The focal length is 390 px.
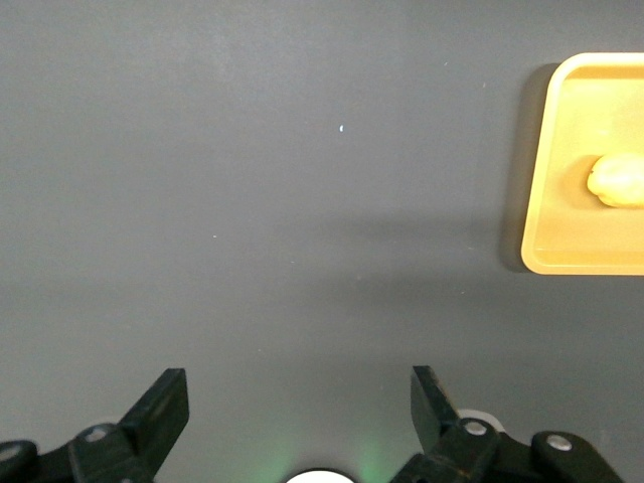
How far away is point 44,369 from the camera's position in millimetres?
591

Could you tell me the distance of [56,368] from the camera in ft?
1.936

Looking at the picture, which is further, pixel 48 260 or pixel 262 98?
pixel 48 260

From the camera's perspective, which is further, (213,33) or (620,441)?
(620,441)

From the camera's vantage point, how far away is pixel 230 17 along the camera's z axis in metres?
0.446

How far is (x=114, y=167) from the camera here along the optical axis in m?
0.498

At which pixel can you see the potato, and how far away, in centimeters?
(616,182), 45.8 centimeters

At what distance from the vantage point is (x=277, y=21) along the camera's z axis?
0.446 meters

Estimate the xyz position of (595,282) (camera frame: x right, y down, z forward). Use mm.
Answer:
(374, 51, 536)

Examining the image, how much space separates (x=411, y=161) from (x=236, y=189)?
0.739 ft

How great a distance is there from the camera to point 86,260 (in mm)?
536

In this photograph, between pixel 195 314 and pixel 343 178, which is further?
pixel 195 314

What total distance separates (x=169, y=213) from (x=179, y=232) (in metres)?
0.028

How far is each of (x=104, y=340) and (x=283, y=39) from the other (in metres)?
0.487

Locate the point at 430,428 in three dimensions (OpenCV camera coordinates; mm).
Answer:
(33, 58, 122)

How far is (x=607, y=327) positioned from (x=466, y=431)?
0.588 m

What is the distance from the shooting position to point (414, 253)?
0.527m

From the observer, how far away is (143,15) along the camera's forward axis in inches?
17.57
